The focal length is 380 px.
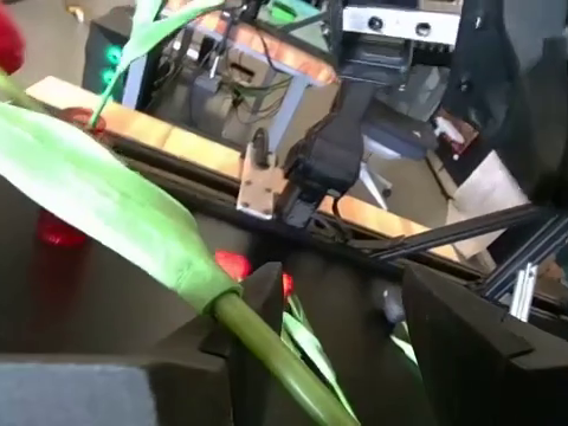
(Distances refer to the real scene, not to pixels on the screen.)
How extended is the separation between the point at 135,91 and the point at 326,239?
48.33 inches

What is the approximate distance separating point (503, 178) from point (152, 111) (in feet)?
7.781

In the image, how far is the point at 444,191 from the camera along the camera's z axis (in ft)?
10.954

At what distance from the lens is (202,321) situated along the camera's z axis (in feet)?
0.229

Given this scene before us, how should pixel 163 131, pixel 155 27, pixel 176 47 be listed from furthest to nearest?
1. pixel 176 47
2. pixel 163 131
3. pixel 155 27

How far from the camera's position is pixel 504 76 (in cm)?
12.8

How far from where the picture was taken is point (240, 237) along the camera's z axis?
0.509 meters

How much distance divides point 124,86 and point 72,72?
112.7cm

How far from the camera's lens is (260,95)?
8.352ft

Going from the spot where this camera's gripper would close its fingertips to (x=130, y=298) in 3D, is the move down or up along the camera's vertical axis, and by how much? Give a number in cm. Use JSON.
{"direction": "down", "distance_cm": 6.2}

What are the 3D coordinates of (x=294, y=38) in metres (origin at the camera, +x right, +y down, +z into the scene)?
(0.042, -0.684, 1.505)

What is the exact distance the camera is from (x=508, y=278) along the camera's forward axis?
590 millimetres

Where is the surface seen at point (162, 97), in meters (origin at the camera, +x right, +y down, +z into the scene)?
(-0.576, -0.552, 1.881)

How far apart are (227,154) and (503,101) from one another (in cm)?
55.1

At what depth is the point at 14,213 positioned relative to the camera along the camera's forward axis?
15.74 inches

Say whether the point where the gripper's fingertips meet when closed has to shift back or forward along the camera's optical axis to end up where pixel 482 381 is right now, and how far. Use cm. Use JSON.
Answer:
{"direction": "back", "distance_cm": 4.5}

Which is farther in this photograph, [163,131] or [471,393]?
[163,131]

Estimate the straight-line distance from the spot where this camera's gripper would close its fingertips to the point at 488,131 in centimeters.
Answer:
7.3

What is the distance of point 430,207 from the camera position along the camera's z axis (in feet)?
9.655

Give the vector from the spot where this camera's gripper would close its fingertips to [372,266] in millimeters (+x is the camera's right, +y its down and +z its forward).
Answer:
(116, 62, 467)

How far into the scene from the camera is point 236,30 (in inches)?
52.86

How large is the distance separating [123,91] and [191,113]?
0.468 meters

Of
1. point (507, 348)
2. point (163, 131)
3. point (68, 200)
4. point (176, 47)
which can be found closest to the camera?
point (507, 348)

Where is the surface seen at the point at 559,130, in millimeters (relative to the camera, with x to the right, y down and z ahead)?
(69, -21, 90)

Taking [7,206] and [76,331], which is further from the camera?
[7,206]

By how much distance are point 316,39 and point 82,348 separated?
157.0 centimetres
